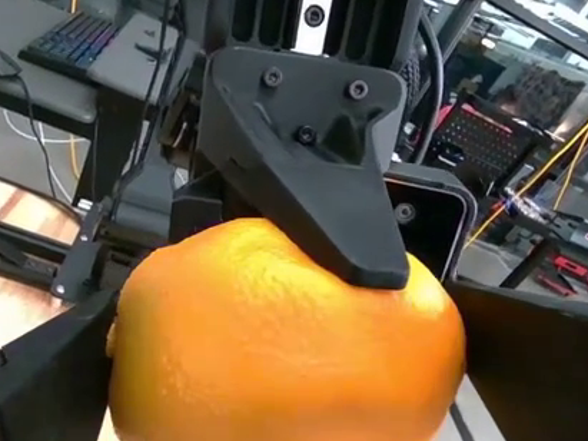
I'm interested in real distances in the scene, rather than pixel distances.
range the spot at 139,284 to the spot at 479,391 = 7.4 centimetres
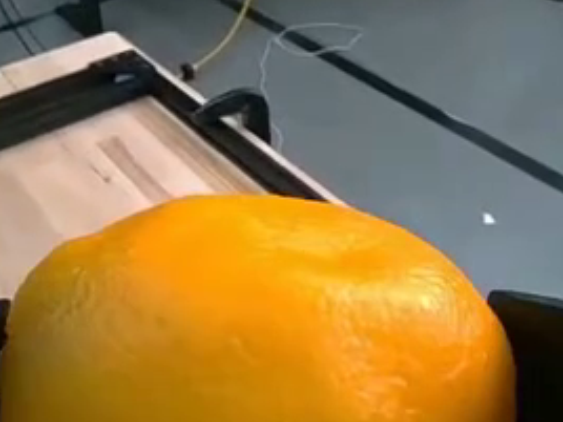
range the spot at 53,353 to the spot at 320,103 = 233.7 centimetres
